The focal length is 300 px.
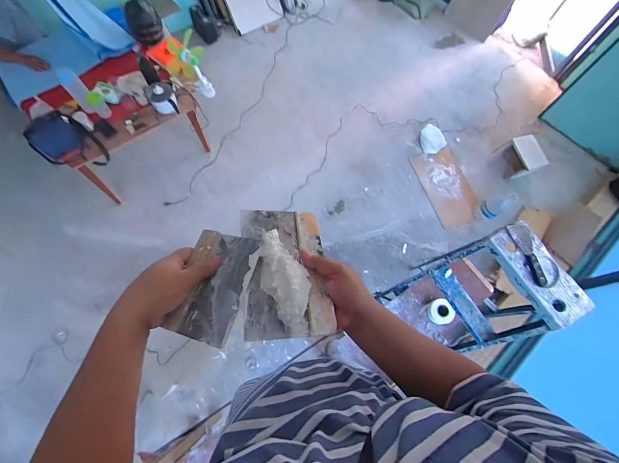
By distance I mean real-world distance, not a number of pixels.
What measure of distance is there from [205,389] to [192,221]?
4.109 feet

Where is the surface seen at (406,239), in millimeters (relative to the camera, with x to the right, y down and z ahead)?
(767, 67, 2414)

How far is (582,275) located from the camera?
7.227 ft

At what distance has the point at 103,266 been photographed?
90.74 inches

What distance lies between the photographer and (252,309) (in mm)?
384

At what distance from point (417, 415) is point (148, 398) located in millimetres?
2265

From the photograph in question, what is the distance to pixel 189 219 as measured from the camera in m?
2.479

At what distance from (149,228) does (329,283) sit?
236.6 cm

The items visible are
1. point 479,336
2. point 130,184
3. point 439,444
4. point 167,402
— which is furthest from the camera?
point 130,184

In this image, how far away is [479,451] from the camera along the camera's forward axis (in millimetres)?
243

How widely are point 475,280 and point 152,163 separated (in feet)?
7.601

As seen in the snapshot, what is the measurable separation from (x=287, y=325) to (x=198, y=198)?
7.668 feet

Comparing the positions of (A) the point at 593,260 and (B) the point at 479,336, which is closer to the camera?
(B) the point at 479,336

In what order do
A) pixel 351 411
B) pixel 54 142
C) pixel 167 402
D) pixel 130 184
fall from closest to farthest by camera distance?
pixel 351 411 → pixel 54 142 → pixel 167 402 → pixel 130 184

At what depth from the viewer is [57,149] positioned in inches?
68.09

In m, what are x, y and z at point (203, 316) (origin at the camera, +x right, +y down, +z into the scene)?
(-0.140, 0.112, 0.400)

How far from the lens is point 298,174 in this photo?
2.618 m

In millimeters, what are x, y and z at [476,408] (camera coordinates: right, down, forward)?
(198, 210, 361)

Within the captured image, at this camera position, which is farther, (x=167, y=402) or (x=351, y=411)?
(x=167, y=402)

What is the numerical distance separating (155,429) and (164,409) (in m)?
0.117

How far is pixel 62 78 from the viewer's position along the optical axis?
1.752m

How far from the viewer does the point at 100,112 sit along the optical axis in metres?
1.859

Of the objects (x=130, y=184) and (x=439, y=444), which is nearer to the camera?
(x=439, y=444)
